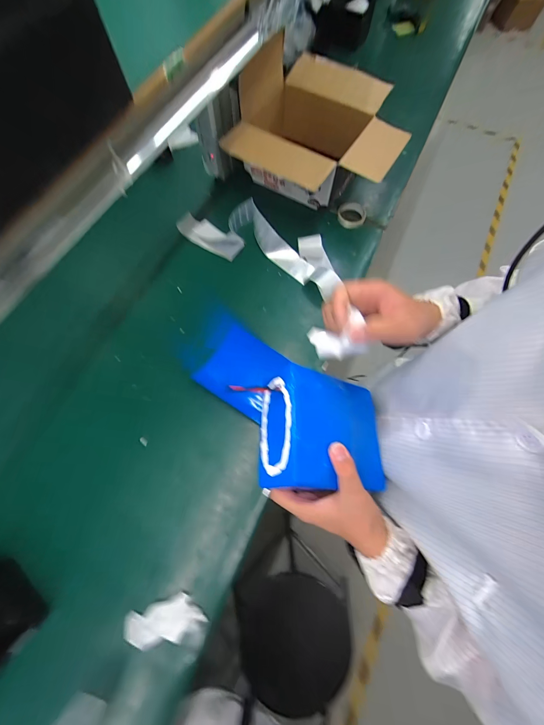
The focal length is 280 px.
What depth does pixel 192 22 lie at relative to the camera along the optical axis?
0.78 m

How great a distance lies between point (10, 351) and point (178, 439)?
0.61 metres

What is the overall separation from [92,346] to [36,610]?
66.9cm

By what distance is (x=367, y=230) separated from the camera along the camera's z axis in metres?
0.89

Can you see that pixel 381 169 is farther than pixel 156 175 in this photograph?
No

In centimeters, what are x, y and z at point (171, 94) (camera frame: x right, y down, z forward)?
(-18.8, -50.2, 52.0)

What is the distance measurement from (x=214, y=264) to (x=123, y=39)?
29.44 inches

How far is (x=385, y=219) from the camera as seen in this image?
891 mm

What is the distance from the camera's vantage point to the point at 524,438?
0.22 m

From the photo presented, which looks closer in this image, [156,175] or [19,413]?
[19,413]

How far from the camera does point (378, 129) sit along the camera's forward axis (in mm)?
771

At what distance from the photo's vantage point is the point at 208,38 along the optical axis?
50.7 centimetres

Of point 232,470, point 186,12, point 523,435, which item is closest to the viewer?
point 523,435

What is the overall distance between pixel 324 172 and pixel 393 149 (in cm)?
21.5

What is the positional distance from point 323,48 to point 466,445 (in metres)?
1.59

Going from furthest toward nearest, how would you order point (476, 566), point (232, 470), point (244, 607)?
point (244, 607), point (232, 470), point (476, 566)

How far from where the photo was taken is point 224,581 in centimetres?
58.9

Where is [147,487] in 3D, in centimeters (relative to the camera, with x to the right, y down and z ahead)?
(-28.9, 28.9, 64.3)

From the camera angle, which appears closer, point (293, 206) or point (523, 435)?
point (523, 435)

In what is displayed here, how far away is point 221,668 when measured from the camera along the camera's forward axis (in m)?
1.02

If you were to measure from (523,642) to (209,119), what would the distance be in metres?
1.05

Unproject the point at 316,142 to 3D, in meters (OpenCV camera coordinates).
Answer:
(0.155, -0.760, 0.962)

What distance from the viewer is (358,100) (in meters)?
0.83
